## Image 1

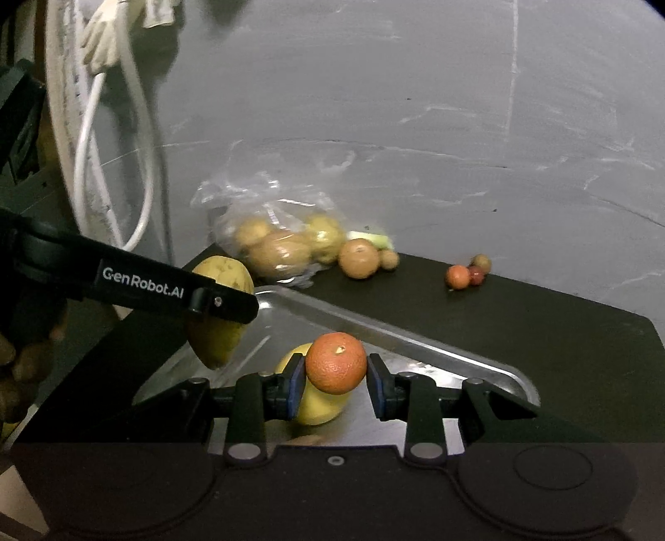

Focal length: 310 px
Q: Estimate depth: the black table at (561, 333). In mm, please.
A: ~295 mm
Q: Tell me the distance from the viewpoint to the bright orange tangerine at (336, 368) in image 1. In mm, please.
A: ~132 mm
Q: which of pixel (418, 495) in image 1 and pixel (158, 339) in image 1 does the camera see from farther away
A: pixel (158, 339) in image 1
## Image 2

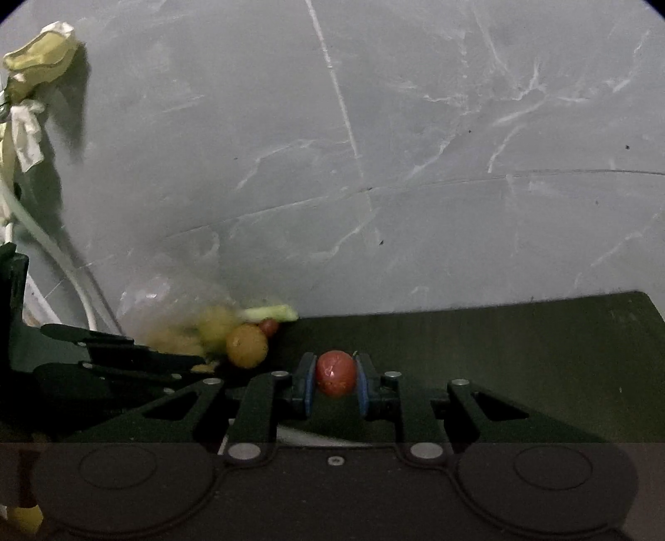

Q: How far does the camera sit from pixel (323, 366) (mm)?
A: ~132 mm
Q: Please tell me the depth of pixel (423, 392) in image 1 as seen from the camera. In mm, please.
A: ~88 mm
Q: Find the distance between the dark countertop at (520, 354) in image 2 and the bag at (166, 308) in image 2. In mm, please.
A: ~402 mm
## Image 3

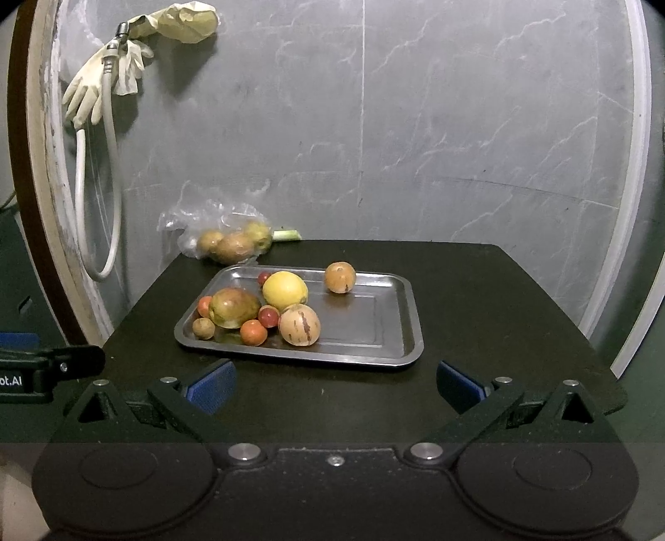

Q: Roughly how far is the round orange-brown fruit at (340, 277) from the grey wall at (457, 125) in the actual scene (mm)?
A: ~396 mm
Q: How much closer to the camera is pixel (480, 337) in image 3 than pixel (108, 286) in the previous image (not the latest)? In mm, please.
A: 85 mm
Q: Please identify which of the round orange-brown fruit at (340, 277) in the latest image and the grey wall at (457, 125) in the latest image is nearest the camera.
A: the round orange-brown fruit
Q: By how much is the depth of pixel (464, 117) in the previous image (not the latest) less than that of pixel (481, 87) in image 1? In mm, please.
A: 51 mm
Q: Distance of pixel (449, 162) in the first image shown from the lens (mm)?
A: ~329 mm
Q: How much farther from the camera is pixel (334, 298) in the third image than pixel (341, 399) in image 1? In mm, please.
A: 247 mm
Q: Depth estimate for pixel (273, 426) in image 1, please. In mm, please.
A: ~225 mm
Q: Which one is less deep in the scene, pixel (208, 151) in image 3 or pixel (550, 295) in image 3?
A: pixel (208, 151) in image 3
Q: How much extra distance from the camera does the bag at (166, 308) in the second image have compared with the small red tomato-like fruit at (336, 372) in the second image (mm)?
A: ~225 mm
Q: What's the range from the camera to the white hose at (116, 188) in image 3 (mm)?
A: ~510 mm
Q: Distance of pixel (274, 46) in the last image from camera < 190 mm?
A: no
